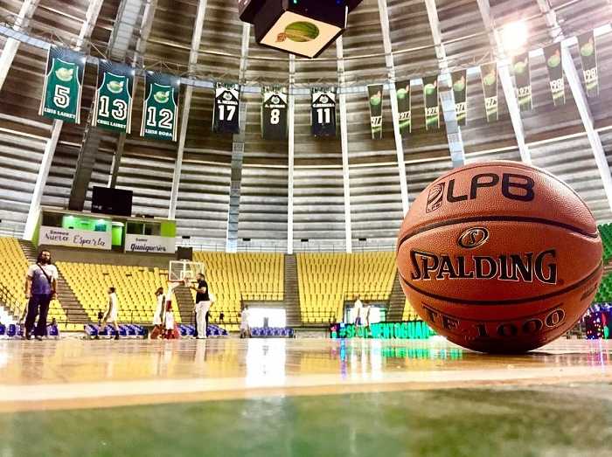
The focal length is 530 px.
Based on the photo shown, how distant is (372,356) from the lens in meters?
2.99

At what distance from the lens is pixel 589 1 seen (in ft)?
65.8

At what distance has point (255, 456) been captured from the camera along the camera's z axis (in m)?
0.61

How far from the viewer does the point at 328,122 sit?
21.2m

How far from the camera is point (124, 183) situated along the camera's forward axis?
1029 inches

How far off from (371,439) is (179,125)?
85.4 feet

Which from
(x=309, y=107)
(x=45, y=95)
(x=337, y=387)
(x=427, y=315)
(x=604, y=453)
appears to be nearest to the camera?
(x=604, y=453)

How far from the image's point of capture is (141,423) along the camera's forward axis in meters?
0.75

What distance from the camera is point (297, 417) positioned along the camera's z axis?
0.82m

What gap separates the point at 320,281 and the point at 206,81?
11202 mm

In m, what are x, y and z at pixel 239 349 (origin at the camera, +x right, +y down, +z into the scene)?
(-0.54, 0.98, 4.27)

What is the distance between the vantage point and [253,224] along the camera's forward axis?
27.7 meters

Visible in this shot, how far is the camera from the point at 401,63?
2372 centimetres

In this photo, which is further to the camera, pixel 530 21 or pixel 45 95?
pixel 530 21

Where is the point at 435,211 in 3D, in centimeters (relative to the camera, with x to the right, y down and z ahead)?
(81, -10, 332)

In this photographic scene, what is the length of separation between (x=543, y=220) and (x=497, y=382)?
6.33ft

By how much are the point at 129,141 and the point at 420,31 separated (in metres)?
14.2

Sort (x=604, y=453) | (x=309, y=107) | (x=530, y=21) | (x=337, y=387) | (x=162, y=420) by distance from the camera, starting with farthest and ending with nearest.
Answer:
(x=309, y=107), (x=530, y=21), (x=337, y=387), (x=162, y=420), (x=604, y=453)

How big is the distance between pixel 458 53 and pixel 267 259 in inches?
531

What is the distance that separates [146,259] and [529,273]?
2438cm

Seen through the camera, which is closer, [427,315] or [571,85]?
[427,315]

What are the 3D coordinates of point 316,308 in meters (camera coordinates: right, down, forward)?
(0.54, 3.95, 26.12)

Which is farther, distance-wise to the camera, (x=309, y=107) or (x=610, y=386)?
(x=309, y=107)
